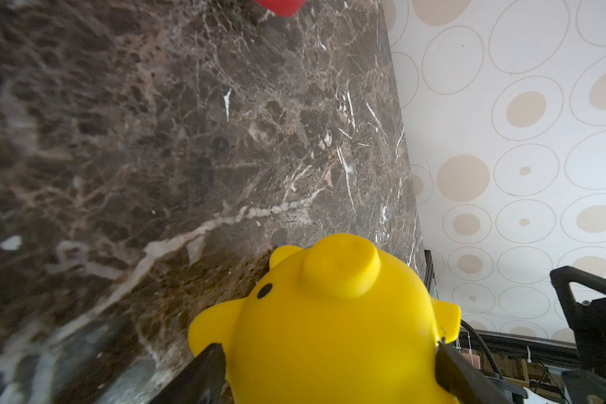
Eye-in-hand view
in-plane offset from the gripper axis to the yellow piggy bank near column 330, row 336:
0.1 centimeters to the right, then 1.9 centimeters up
distance from camera to the yellow piggy bank near column 330, row 336:
8.0 centimeters
